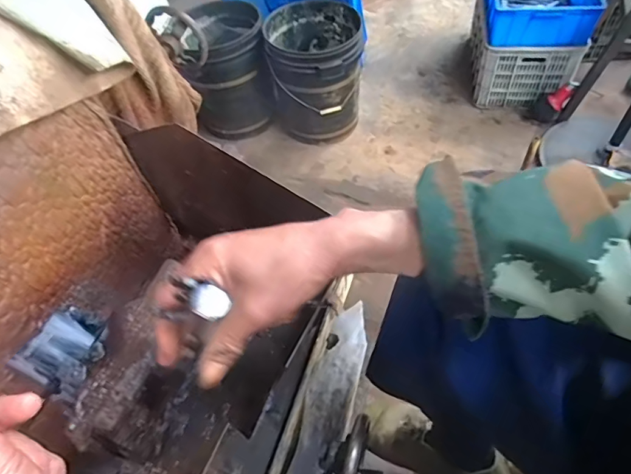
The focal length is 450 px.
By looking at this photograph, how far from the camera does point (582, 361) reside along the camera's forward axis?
1.099 feet

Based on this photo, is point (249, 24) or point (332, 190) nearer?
point (332, 190)

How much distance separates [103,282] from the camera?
557 mm

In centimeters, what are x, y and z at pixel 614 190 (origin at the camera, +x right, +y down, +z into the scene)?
(19.2, -3.0, 28.3)

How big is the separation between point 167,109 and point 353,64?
1.136 m

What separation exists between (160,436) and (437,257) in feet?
1.391

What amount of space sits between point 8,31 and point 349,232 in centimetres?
38.7

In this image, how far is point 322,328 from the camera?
533 mm

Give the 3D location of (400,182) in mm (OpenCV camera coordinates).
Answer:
(325, -208, 1704)

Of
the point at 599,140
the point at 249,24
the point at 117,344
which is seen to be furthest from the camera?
the point at 249,24

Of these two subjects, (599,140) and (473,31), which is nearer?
(599,140)

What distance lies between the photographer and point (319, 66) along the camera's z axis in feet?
5.131

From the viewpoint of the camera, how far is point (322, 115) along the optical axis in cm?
172.4

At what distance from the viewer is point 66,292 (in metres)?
0.489

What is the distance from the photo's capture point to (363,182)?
172.2cm

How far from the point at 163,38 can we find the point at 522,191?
0.714 m

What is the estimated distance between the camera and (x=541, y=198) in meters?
0.279

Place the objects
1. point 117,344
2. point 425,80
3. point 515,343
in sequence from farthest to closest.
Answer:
point 425,80 → point 117,344 → point 515,343

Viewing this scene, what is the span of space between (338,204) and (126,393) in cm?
133.4

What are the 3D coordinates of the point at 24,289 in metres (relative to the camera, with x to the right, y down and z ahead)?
(-0.280, 0.051, 0.434)

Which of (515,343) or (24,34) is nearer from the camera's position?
(515,343)

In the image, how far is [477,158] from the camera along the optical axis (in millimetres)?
1731

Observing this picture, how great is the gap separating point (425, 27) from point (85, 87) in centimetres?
230.3
